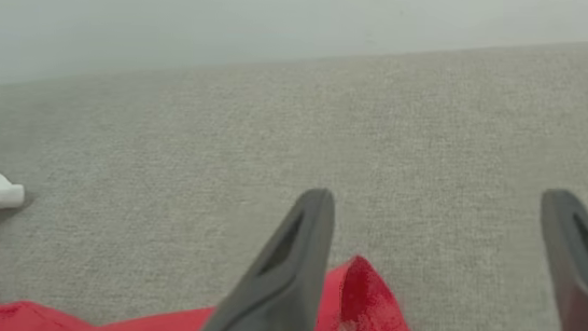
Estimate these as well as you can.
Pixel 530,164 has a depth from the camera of twenty-five centimetres.
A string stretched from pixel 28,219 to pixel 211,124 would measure eleven centimetres.
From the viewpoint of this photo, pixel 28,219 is thirty-two centimetres away.
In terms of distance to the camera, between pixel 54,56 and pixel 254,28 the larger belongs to pixel 54,56.
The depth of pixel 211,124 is thirty-six centimetres.
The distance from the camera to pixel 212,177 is thirty-one centimetres.
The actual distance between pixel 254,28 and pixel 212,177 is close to thirty-two centimetres.
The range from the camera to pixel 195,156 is thirty-three centimetres.
